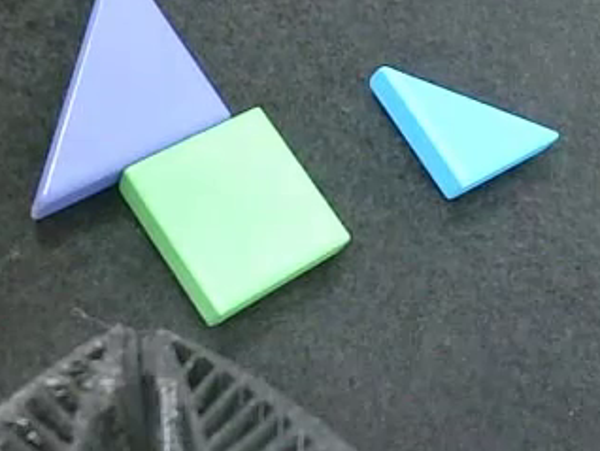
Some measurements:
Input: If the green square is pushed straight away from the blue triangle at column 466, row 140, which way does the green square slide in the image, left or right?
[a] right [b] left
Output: [b]
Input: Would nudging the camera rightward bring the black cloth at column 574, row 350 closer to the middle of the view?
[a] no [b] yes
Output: [b]
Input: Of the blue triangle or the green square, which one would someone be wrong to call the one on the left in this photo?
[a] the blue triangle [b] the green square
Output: [a]
